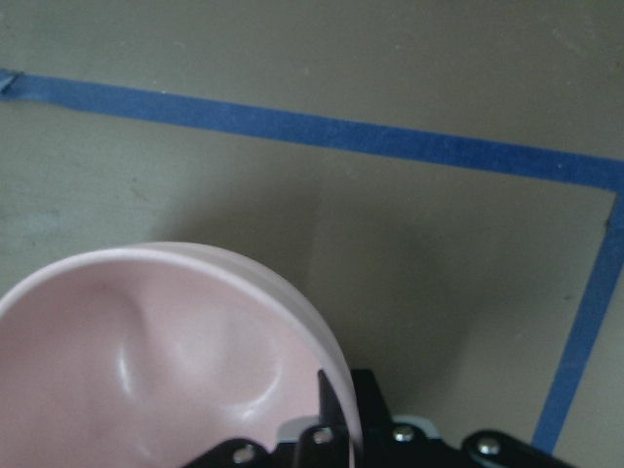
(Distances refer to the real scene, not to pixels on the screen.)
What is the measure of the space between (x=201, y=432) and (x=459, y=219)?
0.445 ft

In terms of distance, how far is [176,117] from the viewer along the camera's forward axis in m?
0.15

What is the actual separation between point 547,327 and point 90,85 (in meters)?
0.18

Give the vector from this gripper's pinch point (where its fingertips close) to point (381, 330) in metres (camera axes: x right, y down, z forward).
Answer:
(0.014, -0.022, 0.011)

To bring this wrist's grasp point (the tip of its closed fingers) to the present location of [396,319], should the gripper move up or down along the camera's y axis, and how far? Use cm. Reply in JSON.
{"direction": "up", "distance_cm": 2.6}

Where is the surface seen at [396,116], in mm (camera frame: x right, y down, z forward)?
(27, -39, 149)

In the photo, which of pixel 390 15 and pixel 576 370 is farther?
pixel 576 370

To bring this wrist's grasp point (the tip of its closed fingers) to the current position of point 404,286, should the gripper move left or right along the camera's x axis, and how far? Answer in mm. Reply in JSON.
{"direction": "right", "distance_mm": 21}

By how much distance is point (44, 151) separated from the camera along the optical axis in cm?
16.2

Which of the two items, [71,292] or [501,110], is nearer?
[501,110]

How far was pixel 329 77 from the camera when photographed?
0.482ft

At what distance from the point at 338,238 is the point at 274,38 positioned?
7.0cm

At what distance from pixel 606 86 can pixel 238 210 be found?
127 millimetres

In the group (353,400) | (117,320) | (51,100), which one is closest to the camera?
(353,400)

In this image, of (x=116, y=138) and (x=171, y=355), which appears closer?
(x=116, y=138)

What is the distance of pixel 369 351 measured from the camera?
0.572 ft

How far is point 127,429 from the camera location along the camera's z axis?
18.7 cm

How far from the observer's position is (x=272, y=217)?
0.16 m

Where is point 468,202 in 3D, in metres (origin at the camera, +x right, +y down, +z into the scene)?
(0.053, -0.011, 0.155)

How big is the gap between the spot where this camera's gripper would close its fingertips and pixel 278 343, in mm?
36

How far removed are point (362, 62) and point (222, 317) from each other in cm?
10.9

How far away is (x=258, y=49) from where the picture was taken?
146 millimetres

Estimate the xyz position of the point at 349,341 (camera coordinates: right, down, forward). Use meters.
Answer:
(0.014, 0.041, 0.173)

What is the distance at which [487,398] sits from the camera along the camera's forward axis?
17.7cm

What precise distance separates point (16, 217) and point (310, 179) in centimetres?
11.3

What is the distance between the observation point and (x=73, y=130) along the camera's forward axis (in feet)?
0.52

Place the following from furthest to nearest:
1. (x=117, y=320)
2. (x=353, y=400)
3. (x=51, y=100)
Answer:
(x=117, y=320) > (x=51, y=100) > (x=353, y=400)
